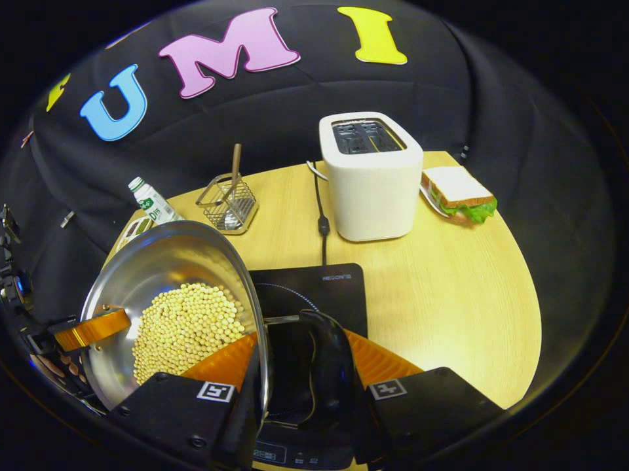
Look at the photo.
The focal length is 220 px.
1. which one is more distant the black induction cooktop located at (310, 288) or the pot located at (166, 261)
The black induction cooktop
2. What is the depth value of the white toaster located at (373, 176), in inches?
9.2 in
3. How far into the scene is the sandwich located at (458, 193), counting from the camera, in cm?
29.8 cm
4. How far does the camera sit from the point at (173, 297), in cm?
18.8 cm
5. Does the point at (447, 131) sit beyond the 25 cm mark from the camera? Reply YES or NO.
YES
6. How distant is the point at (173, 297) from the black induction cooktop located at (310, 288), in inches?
6.6 in
